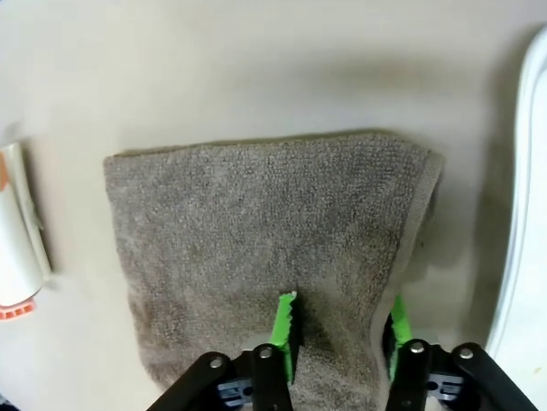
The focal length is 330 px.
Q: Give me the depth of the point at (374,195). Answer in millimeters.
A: 126mm
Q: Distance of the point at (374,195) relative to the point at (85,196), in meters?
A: 0.169m
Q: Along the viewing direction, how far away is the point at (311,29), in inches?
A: 5.0in
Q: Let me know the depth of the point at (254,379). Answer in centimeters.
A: 8.7cm
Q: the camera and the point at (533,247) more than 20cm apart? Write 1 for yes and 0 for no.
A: 0
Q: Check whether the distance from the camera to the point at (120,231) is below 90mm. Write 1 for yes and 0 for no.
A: 0
